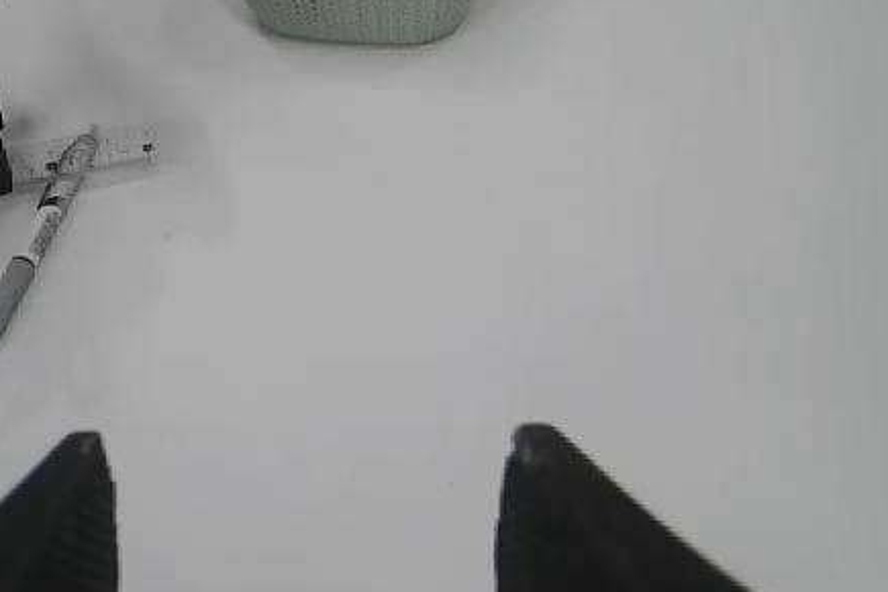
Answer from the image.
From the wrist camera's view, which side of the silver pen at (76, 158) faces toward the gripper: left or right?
Right.
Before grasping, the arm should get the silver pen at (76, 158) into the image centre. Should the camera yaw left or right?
Left.
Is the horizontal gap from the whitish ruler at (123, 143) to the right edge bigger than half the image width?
Yes.
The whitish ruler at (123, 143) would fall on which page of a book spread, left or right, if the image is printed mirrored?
Right.
